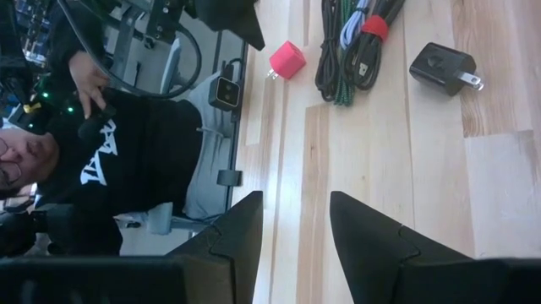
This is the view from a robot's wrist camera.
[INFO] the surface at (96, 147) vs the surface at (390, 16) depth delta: 9.9 in
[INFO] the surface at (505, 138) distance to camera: 8.7 in
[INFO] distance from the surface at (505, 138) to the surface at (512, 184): 1.5 in
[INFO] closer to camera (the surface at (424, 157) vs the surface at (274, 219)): the surface at (424, 157)
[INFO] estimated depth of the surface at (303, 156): 14.3 in
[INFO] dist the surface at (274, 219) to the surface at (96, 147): 16.4 in
